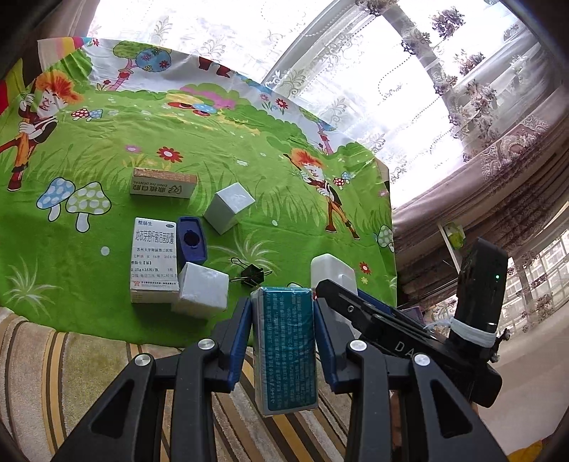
**what is distance of the white medicine box located at x=154, y=261 to the camera**
15.7 cm.

**Give the depth of the green cartoon cloth located at x=178, y=142 relative to the camera.**
29.2 cm.

**I wonder if the orange-topped box located at x=164, y=183 is further away from the camera than the teal box located at x=286, y=350.**
Yep.

**In this picture, how far from the camera is the spot at pixel x=124, y=124?**
24.1 cm.

**Length of the straight line joining the black binder clip located at x=251, y=274 and the white medicine box located at x=154, y=261?**
10.5 cm.

**For the white case located at x=331, y=270 and the black binder clip located at x=251, y=274, whose distance to the camera is larger?**
The black binder clip.

**Compared with the spot at pixel x=288, y=322, is the blue sharpener block located at x=192, y=243 farther from the camera?**
Yep.

